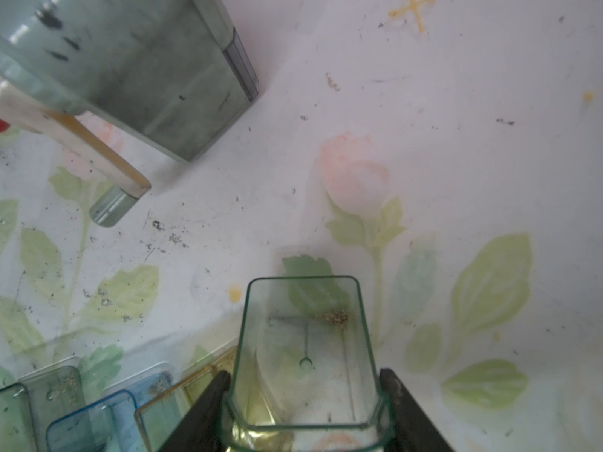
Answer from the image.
The picture puts point 517,431 at a depth of twelve centimetres.
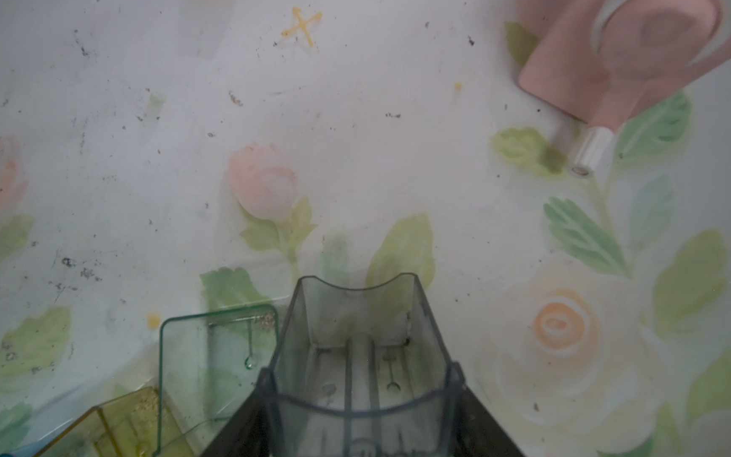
The picture puts point 191,417 at a depth of fourteen centimetres.
